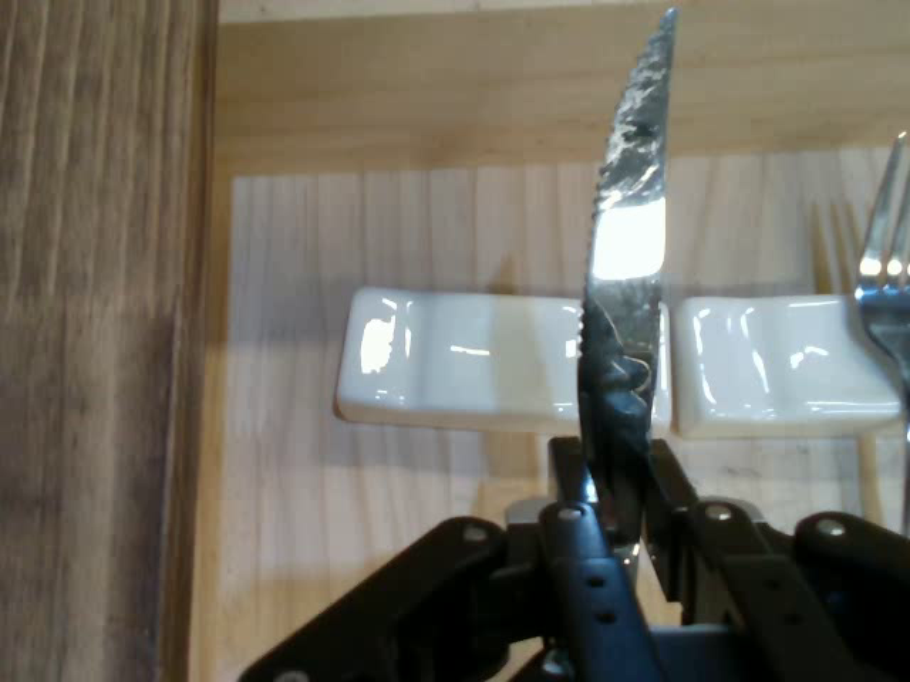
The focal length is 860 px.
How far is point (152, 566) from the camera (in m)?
0.171
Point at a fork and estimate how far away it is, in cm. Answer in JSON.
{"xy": [883, 277], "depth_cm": 26.2}
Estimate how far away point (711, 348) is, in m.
0.268
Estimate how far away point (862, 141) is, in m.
0.297
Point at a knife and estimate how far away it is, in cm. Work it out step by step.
Pixel: (620, 316)
Edge pixels: (588, 271), (659, 277)
Size in pixels = √((659 − 588)² + (277 − 271)²) = 71 px
Actual size ≈ 1.3 cm
Distance from the camera = focal length × actual size ÷ size in pixels = 860 × 1.3 ÷ 71 = 15.7 cm
